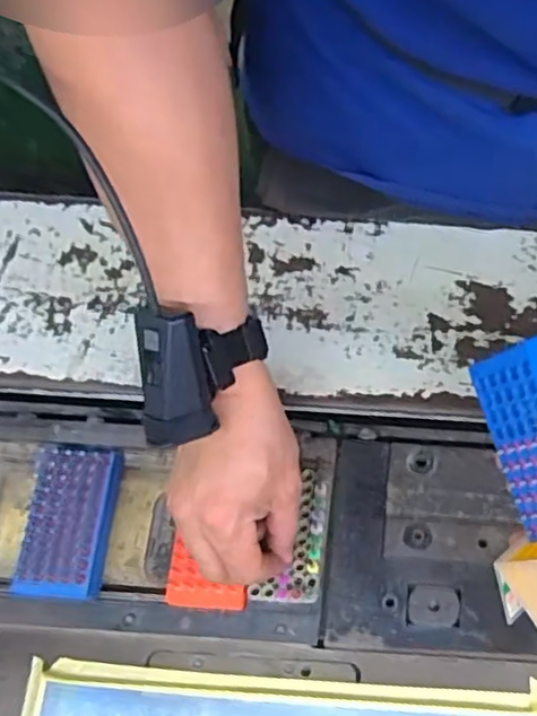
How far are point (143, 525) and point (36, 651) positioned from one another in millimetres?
118

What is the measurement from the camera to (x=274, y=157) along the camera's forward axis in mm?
535

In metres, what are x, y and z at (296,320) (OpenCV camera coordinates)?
(0.026, -0.025, 0.547)

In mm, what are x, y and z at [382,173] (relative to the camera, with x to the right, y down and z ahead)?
(76, -112, 461)

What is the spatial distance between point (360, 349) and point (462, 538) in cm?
16.2

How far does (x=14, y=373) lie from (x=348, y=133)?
0.296m

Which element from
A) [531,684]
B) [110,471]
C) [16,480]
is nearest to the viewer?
[531,684]

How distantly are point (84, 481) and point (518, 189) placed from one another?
0.361 meters

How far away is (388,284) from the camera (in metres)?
0.550

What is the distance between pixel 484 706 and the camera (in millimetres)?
445

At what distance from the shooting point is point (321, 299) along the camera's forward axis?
552mm

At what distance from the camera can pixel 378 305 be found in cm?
54.4

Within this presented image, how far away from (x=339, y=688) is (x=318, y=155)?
368 millimetres

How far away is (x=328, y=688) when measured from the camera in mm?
472

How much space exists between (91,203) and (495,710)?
0.498m

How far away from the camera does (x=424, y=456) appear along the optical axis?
20.88 inches

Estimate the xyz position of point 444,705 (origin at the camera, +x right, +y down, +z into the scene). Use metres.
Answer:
(0.124, 0.246, 0.452)

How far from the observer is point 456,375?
19.95 inches

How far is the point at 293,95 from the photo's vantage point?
1.561 ft

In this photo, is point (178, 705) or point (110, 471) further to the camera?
point (110, 471)

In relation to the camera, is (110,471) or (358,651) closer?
(358,651)

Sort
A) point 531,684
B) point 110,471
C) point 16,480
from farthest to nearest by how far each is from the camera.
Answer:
point 16,480
point 110,471
point 531,684
